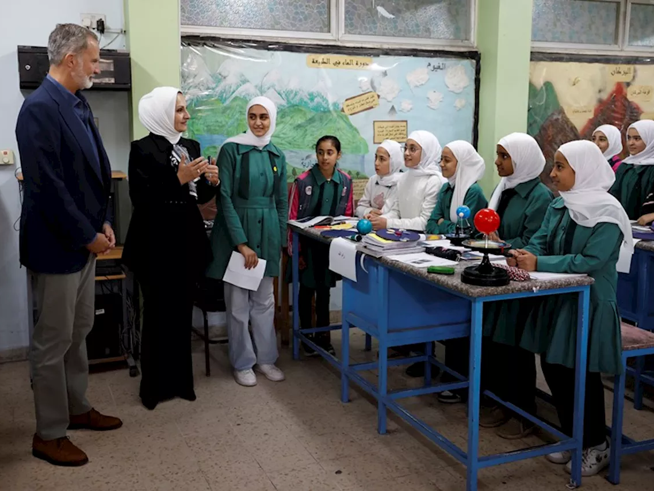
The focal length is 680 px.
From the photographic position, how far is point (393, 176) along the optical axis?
4.25 metres

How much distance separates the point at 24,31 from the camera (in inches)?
154

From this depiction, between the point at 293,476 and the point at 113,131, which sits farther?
the point at 113,131

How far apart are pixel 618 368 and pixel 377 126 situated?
8.92ft

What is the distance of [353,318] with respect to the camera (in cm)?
334

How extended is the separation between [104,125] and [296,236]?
1361 millimetres

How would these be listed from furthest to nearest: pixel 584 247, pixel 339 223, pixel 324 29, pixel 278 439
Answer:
pixel 324 29
pixel 339 223
pixel 278 439
pixel 584 247

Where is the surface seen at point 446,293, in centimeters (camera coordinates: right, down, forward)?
(54, 22, 305)

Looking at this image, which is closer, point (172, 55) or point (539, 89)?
point (172, 55)

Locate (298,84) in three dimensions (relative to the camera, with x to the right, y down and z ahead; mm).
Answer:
(-190, -1085, 4599)

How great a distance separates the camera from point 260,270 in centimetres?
368

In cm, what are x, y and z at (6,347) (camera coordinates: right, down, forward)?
(-194, 62, 416)

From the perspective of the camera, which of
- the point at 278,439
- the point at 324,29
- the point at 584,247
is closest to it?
the point at 584,247

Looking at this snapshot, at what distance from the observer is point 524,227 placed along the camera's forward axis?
10.2ft

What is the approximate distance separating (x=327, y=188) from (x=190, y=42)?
4.22ft

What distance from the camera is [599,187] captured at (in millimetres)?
2677

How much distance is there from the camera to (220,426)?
3222mm

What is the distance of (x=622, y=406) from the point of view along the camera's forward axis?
103 inches

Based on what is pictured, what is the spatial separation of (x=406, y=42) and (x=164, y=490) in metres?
3.52

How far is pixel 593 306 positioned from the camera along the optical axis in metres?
2.61

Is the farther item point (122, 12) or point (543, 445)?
point (122, 12)

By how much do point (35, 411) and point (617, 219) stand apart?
2498 millimetres

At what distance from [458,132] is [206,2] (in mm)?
2032
